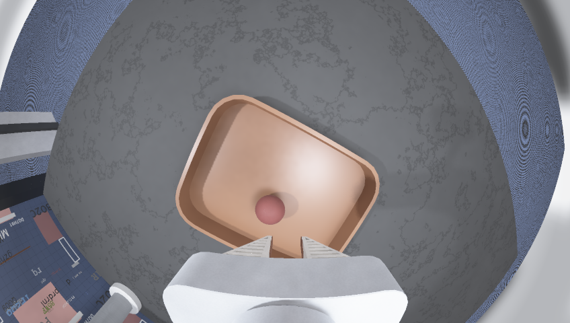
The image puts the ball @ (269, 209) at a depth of 9.6 in.
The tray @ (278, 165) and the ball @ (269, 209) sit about 2.5 in from each other.
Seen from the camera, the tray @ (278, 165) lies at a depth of 10.9 in.
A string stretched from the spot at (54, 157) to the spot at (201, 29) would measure 18.1 in.
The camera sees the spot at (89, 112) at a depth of 9.9 in.
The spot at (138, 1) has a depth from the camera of 8.9 in.
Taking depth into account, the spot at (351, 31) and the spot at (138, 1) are 15.4 in apart.
